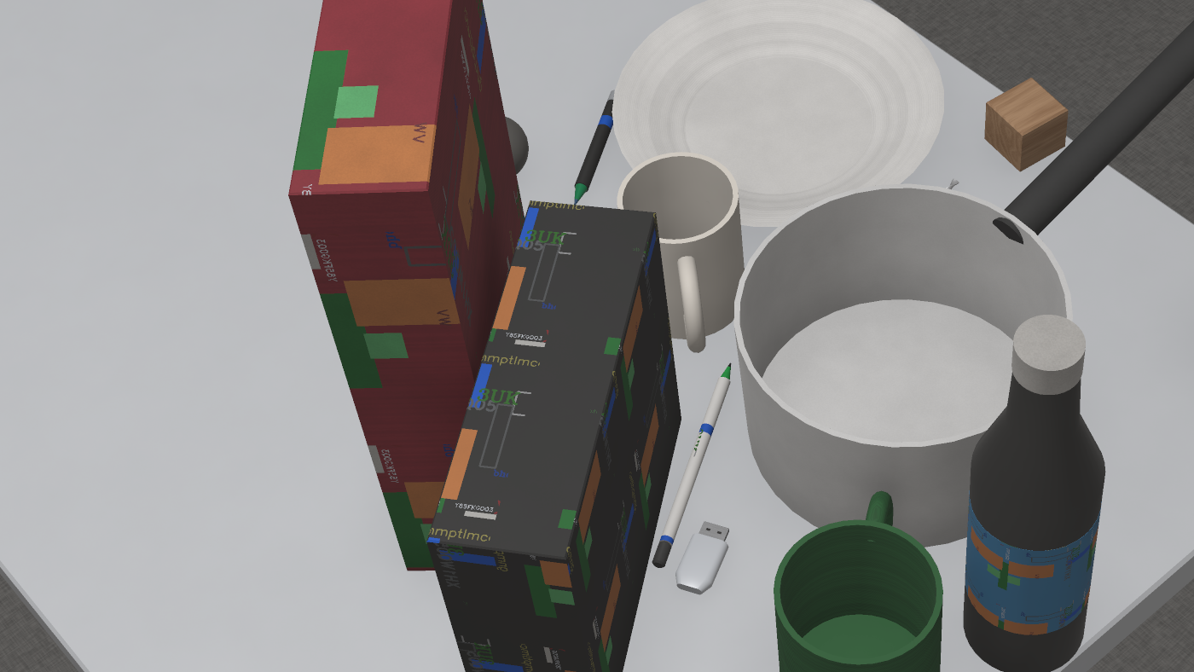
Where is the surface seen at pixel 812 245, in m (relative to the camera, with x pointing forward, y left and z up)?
(1.205, -0.115, 0.049)

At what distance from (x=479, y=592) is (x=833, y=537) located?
7.07 inches

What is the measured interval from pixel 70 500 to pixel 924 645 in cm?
48.6

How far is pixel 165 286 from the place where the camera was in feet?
4.341

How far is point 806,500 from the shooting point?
1160mm

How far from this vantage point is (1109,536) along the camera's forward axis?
45.40 inches

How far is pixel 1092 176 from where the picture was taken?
1180mm

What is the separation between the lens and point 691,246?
1.197 m

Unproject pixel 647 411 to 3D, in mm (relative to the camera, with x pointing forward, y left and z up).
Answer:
(1124, -25, -38)

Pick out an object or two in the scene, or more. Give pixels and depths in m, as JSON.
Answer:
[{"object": "block", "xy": [1025, 124], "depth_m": 1.288}]

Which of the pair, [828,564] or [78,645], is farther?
[78,645]

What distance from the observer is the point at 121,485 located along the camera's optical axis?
123.7 cm

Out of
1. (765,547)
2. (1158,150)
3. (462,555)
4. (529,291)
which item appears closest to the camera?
(462,555)

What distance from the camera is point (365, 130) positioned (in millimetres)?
966

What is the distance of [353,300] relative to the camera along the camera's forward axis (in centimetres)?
100.3

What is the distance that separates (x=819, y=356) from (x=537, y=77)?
28.4cm

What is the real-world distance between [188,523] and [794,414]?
34.4 cm

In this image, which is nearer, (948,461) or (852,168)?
(948,461)
